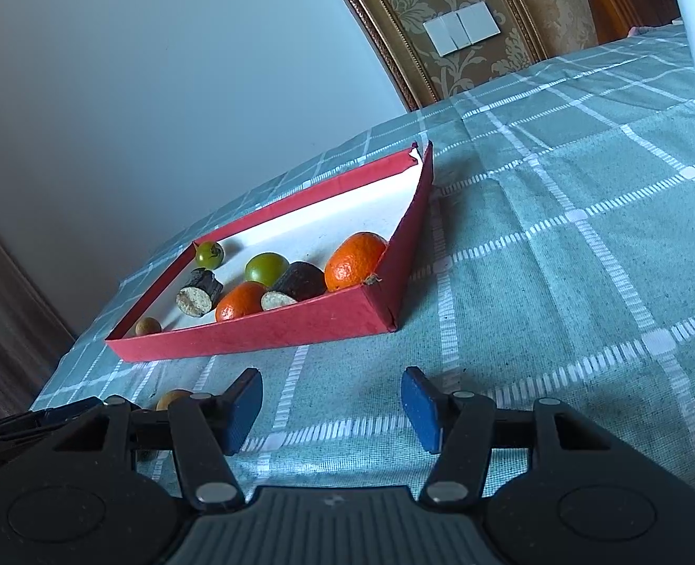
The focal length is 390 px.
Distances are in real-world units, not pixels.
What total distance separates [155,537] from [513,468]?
0.105 metres

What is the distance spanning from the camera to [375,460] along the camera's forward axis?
149 millimetres

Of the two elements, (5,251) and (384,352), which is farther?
(5,251)

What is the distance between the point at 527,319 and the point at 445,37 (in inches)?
32.89

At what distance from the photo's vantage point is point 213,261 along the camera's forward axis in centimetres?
43.9

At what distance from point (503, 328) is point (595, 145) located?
19.7 centimetres

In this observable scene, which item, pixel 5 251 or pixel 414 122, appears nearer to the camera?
pixel 414 122

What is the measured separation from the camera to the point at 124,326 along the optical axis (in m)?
0.378

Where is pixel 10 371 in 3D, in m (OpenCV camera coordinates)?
(-0.988, 0.262, 0.819)

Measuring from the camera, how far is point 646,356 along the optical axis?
0.116m

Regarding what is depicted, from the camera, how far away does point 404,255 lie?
23.5cm

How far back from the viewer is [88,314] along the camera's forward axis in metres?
1.071

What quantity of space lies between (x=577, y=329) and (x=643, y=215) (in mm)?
92

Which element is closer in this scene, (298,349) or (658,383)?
(658,383)

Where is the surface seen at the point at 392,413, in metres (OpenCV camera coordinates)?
(0.020, 0.057, 0.165)

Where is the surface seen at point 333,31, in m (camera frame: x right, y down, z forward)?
(-0.027, -0.585, 0.785)

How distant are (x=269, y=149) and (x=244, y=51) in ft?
0.839

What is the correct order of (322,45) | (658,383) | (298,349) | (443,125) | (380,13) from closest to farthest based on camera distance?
(658,383), (298,349), (443,125), (380,13), (322,45)

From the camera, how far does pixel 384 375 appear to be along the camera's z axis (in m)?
0.188

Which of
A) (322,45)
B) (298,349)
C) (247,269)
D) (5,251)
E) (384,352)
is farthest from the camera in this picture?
(5,251)

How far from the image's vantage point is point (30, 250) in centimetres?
93.9

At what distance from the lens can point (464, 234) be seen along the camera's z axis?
25.0cm

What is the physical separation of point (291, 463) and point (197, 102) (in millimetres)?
922
